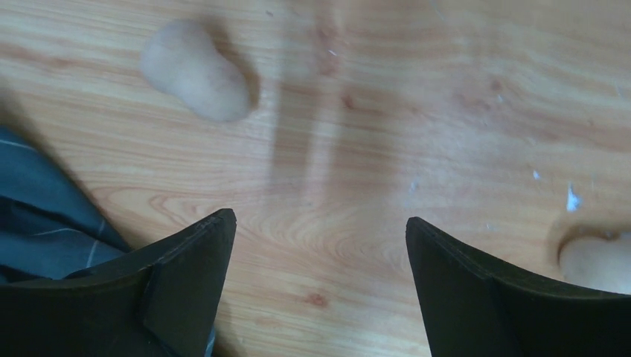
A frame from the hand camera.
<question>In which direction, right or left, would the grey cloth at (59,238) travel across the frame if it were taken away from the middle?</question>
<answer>left</answer>
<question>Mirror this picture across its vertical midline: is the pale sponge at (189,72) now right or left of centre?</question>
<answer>right</answer>
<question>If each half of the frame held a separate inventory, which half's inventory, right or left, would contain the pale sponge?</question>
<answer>left</answer>
